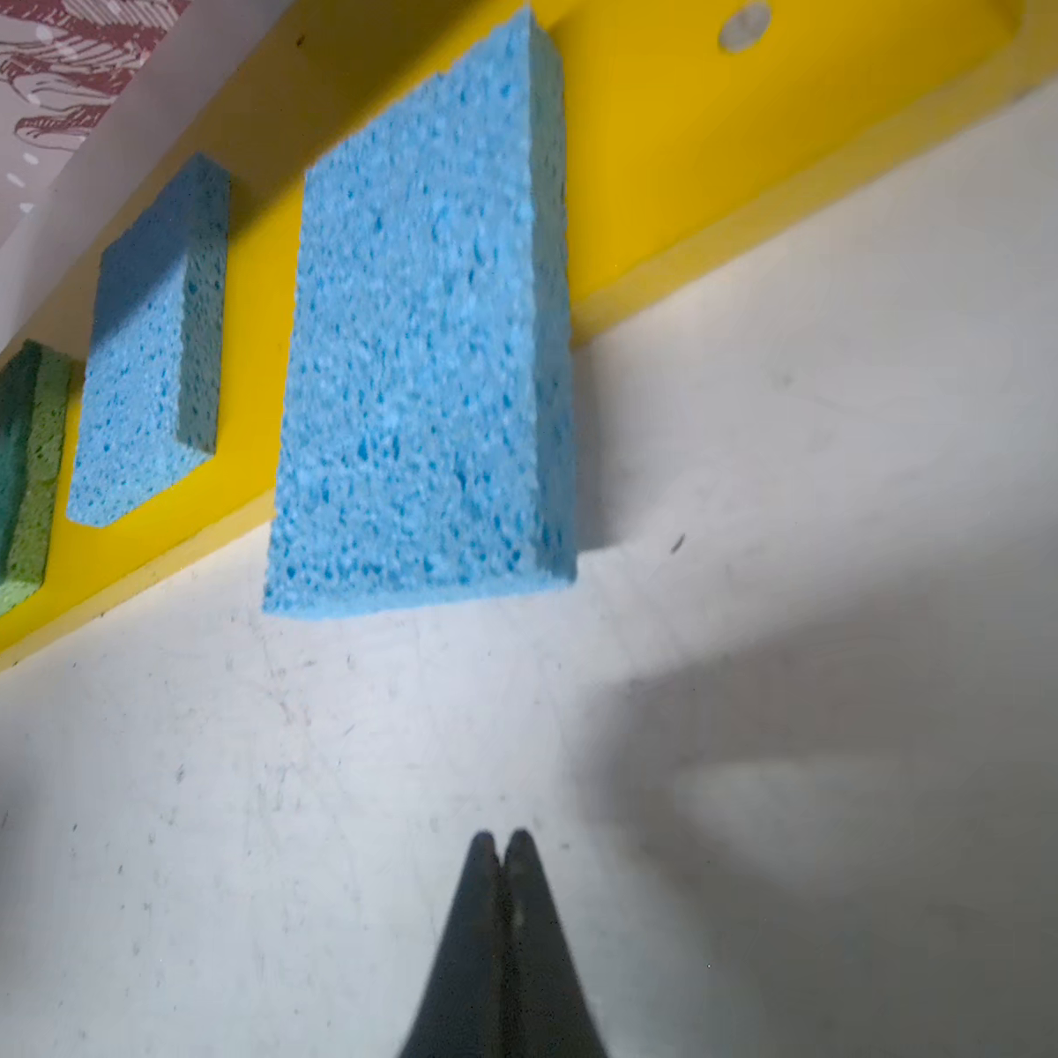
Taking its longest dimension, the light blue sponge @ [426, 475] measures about 118 millimetres.
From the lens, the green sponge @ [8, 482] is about 257 millimetres away.
